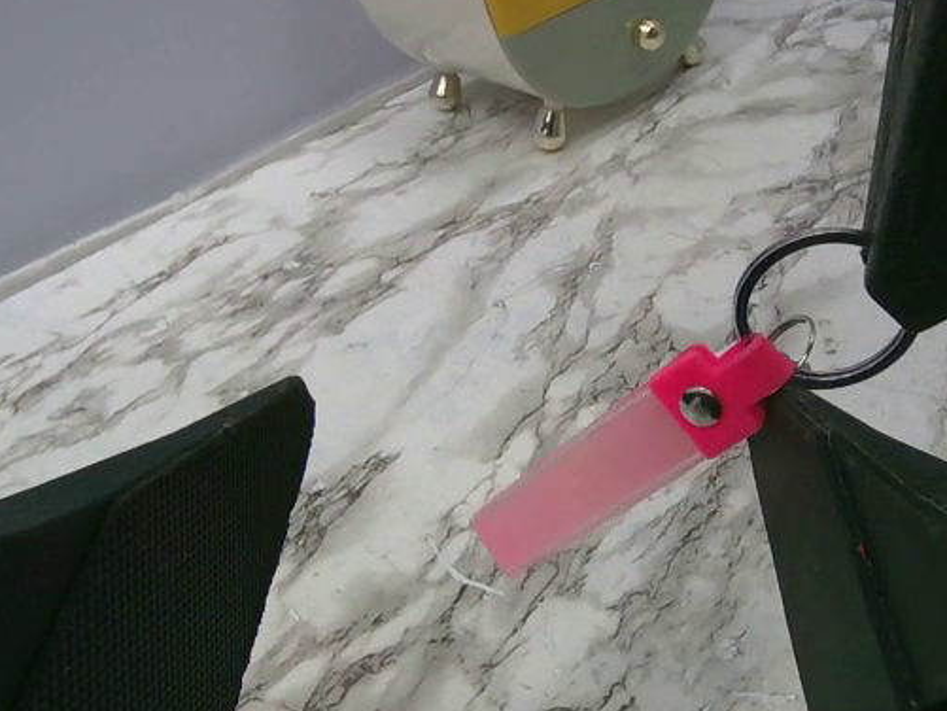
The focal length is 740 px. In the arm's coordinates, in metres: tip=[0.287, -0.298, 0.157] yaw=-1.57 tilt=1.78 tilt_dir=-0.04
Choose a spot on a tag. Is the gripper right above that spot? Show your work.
Tag: at (698, 405)
Going straight down, the gripper lands at: (612, 707)
Gap right in the picture ~ 0.032 m
Gap up in the picture ~ -0.012 m (measured in the arm's xy plane; from this camera angle, the point appears above the landing spot)
Picture right, in the arm's axes = (cos(yaw), sin(yaw)) = (cos(-1.57), sin(-1.57)) = (0.001, -1.000)
Picture up, in the arm's axes = (-sin(yaw), cos(yaw)) = (1.000, 0.001)
Move = gap right * picture right + gap up * picture up = 0.032 * (0.001, -1.000) + (-0.012) * (1.000, 0.001) = (-0.012, -0.032) m
New position = tip + move = (0.287, -0.298) + (-0.012, -0.032) = (0.275, -0.330) m
Length of the move = sqrt((-0.012)**2 + (-0.032)**2) = 0.034 m
Lined up (within 0.02 m)? 0.034 >= 0.02, so no
